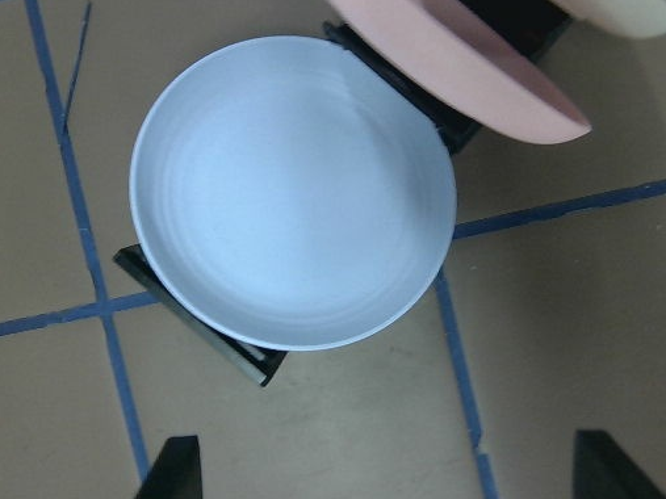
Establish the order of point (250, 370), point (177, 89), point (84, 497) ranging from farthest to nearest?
1. point (84, 497)
2. point (250, 370)
3. point (177, 89)

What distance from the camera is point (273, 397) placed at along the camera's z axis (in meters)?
0.440

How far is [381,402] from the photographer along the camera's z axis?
17.24 inches

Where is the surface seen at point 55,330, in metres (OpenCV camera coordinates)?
(-0.200, 0.058, 0.442)

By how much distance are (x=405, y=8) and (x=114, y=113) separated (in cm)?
25.5

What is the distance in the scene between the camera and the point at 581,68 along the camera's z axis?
41.4 centimetres

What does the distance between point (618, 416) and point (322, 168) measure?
0.272 m

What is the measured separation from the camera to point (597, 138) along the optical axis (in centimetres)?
41.8

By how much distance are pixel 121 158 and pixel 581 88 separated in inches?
12.83

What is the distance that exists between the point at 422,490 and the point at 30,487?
286mm

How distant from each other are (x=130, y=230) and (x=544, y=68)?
312mm

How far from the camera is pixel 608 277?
0.425 meters

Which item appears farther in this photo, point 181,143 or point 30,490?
point 30,490

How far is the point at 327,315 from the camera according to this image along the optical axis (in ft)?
1.340

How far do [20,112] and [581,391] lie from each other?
1.460 ft

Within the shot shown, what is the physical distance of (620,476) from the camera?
0.125 m

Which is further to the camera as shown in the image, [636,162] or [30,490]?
[30,490]

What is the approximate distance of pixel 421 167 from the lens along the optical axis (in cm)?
39.7

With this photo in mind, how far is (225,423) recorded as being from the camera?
0.443 meters

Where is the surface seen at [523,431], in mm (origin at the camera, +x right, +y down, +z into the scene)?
(135, 129, 436)

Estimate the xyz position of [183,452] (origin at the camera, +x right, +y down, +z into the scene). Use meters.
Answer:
(-0.034, 0.046, 0.139)

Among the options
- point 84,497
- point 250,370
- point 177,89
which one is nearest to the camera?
point 177,89
